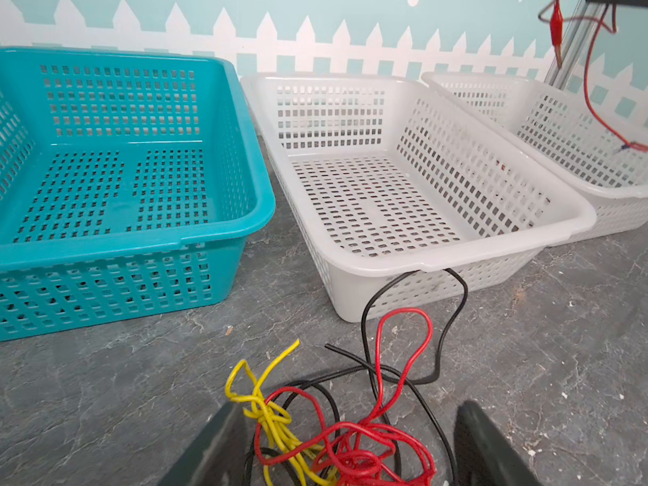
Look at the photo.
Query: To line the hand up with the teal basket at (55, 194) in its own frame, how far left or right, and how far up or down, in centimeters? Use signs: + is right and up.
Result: -30.9, -6.1
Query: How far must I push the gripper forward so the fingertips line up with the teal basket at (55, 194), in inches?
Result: 11.6
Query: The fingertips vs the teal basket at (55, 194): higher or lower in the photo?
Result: lower
